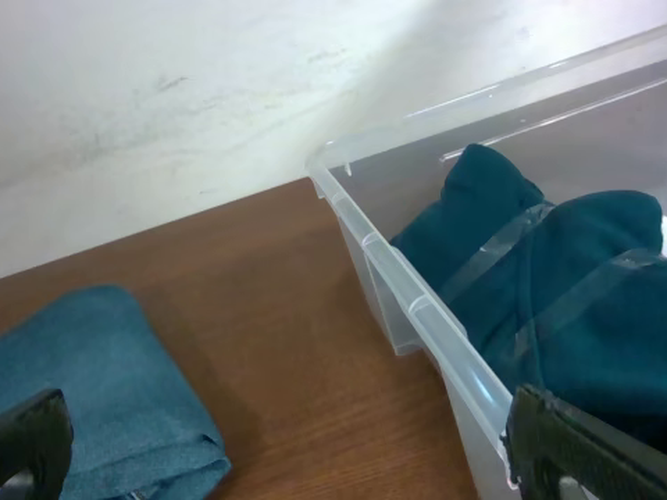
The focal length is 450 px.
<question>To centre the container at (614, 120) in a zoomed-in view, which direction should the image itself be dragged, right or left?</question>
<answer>left</answer>
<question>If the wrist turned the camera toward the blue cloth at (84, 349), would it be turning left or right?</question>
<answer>left</answer>
